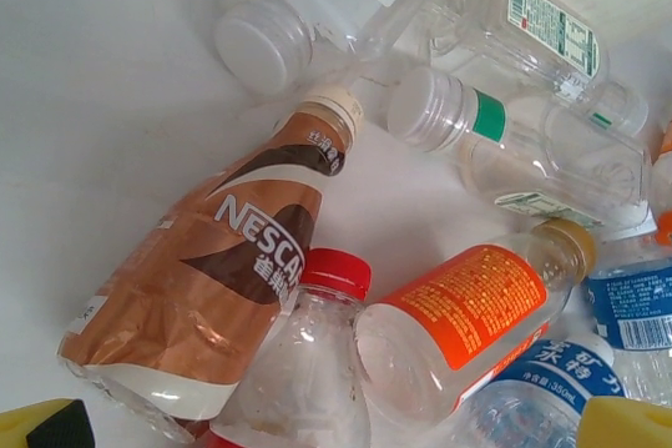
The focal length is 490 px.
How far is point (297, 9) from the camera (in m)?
0.201
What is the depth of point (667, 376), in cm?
29.8
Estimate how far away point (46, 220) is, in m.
0.190
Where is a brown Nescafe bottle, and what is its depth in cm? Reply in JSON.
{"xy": [218, 280], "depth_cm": 15.7}
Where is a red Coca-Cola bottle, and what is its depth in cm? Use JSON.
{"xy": [288, 442], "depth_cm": 16.7}
